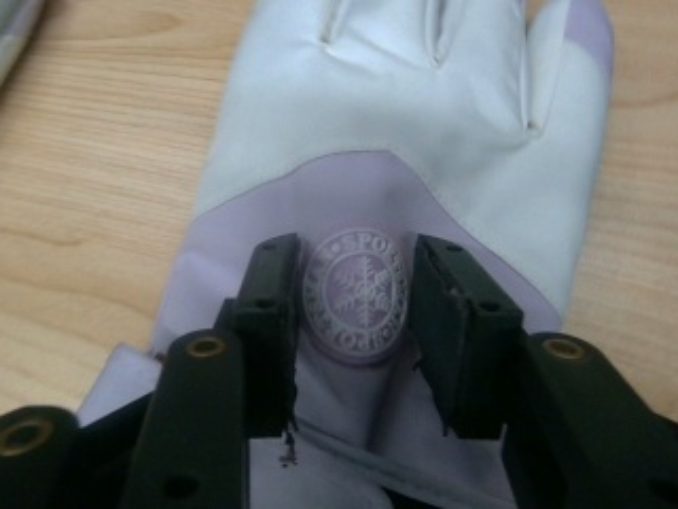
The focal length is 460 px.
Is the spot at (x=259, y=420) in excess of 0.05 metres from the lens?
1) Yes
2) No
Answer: 1
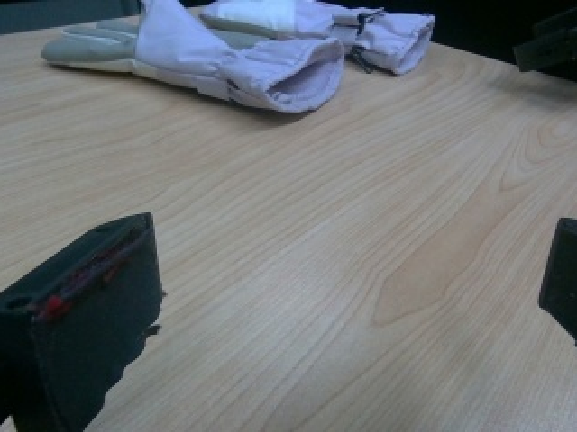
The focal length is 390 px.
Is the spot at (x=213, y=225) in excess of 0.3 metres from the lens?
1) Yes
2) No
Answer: 2
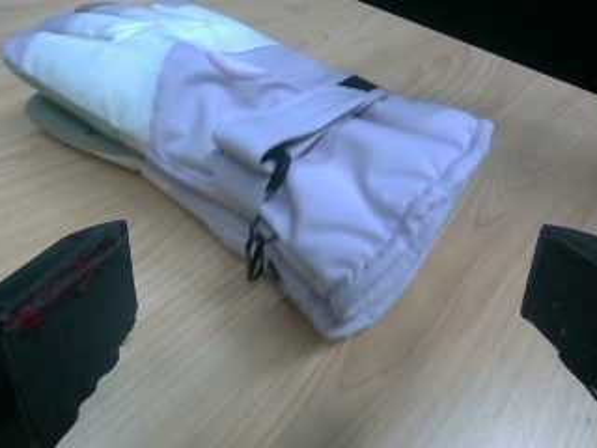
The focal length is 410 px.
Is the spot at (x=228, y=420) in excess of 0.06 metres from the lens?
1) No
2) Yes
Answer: 2
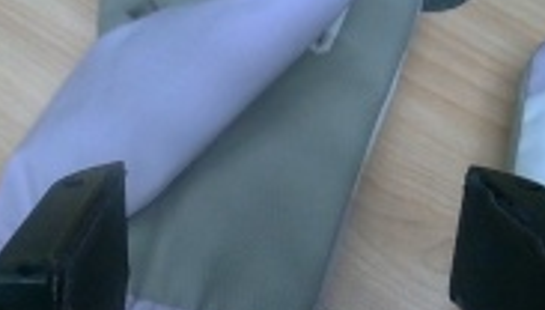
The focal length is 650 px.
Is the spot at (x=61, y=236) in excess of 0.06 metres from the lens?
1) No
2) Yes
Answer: 2
